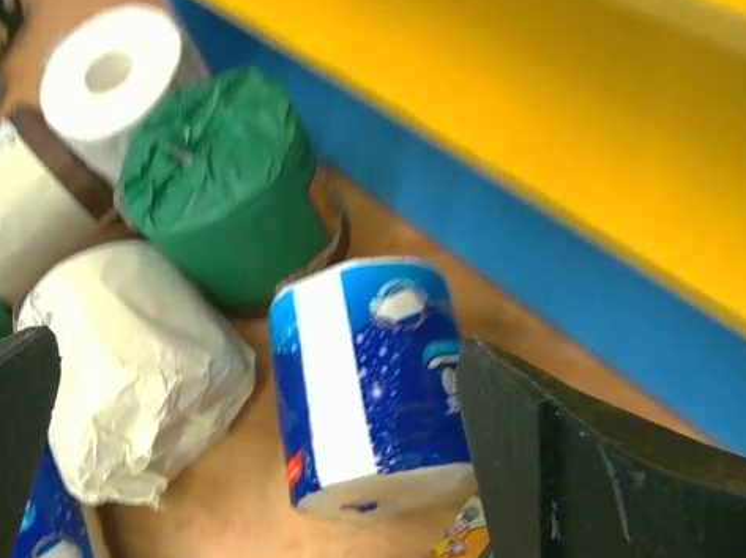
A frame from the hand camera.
Would a finger opening of 27 cm be wide enough for the green roll at (x=216, y=197)? Yes or no?
Yes

Would moving the green roll at (x=216, y=197) left or right bring it to the horizontal centre of the image?
Right

Which horizontal direction in the frame leads the blue-and-white roll at (x=365, y=334) to the green roll at (x=216, y=197)?
Left

With respect to the image's vertical axis, is the green roll at (x=216, y=197) displaced down or up from the blue-and-white roll at (x=365, y=334)?
Up

